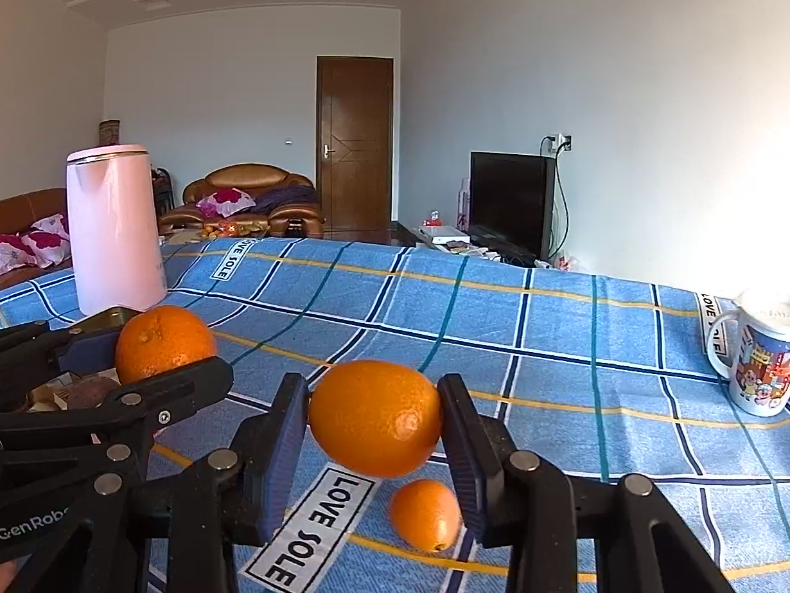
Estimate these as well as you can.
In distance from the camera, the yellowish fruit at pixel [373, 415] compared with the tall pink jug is closer.
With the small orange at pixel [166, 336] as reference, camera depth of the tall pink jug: farther.
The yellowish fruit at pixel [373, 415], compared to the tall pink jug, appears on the right side in the image.
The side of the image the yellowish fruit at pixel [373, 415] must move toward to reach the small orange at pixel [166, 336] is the left.
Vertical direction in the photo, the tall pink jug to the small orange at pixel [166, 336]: down.
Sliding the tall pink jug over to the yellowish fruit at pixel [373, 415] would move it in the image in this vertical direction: down.
